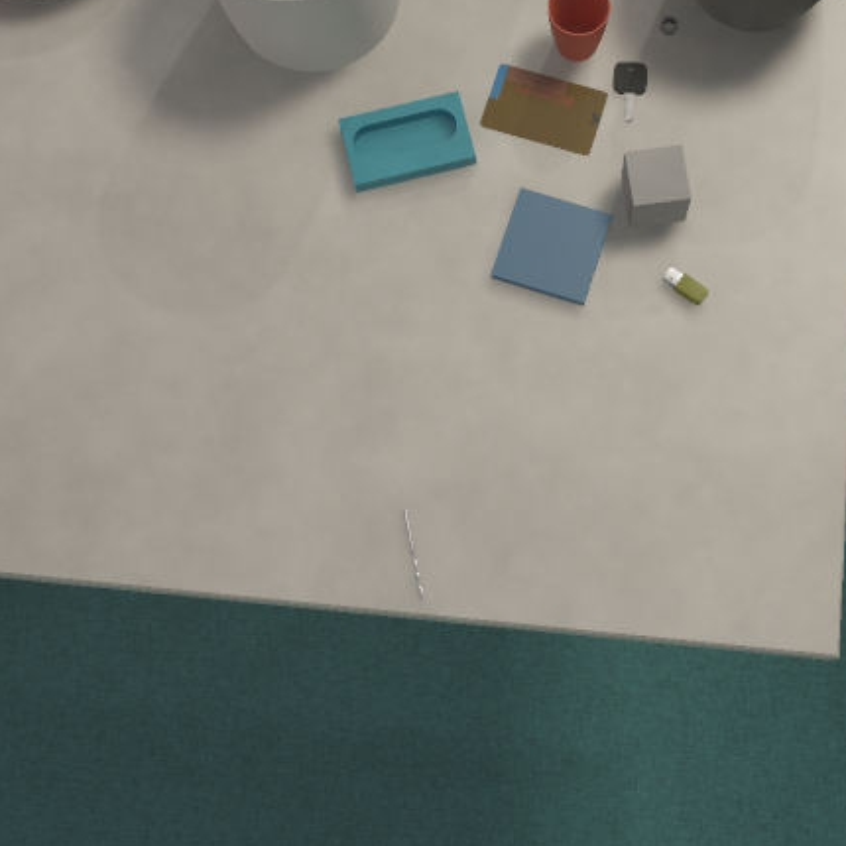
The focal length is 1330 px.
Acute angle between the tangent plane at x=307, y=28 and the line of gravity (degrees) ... 1
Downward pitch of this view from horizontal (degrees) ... 76
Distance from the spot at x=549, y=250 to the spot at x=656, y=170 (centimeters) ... 9.6
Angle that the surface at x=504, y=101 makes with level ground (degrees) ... 0
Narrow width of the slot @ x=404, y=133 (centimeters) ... 2.7
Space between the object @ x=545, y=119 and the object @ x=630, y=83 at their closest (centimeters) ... 0.6
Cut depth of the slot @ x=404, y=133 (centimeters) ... 1.1
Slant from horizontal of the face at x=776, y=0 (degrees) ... 82
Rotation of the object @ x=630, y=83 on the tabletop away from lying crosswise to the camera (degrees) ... 85
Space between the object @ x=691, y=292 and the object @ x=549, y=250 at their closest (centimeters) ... 4.9
